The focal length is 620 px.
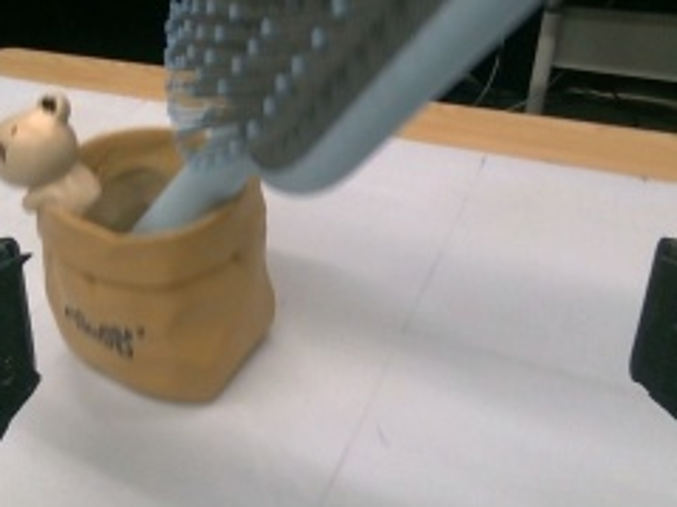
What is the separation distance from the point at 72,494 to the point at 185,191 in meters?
0.105

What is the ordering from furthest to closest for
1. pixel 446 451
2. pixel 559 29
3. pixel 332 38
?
pixel 559 29
pixel 446 451
pixel 332 38

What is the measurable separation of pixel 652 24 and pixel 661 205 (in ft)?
4.420

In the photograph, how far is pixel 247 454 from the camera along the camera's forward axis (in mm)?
205

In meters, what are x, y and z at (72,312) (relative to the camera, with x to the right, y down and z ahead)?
(-0.094, 0.021, 0.208)

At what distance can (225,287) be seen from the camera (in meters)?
0.199

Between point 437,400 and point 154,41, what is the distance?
138.2 centimetres

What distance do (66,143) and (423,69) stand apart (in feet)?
0.406

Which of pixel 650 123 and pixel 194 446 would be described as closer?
pixel 194 446

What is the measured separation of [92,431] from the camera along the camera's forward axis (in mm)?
211

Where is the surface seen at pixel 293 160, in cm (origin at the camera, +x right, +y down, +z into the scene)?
(-1.0, -2.1, 13.5)

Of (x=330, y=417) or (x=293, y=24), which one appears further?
(x=330, y=417)

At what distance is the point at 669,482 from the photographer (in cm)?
19.8

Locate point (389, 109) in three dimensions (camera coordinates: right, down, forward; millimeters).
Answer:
(9, -27, 116)

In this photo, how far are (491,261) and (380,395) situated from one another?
93 mm

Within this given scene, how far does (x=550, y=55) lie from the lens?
1514 mm

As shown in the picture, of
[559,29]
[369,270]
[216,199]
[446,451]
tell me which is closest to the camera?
[216,199]

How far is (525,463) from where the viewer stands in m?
0.204

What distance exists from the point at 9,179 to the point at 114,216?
0.049 meters

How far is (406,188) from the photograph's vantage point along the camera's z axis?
33.6 cm

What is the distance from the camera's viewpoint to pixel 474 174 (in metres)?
0.345

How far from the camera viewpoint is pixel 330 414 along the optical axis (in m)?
0.218

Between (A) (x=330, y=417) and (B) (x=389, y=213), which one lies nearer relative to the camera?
(A) (x=330, y=417)
